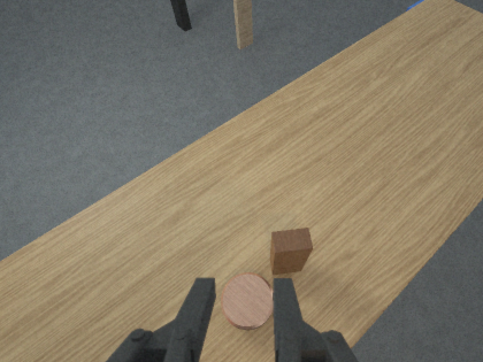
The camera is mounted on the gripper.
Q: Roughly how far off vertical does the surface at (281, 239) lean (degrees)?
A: 90
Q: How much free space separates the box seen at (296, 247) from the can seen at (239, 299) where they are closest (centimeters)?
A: 1.7
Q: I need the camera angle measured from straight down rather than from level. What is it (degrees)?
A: 31
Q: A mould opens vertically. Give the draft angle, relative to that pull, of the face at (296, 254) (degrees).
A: 2
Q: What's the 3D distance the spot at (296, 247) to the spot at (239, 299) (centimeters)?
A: 14.1
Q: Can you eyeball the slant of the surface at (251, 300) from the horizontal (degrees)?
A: 0
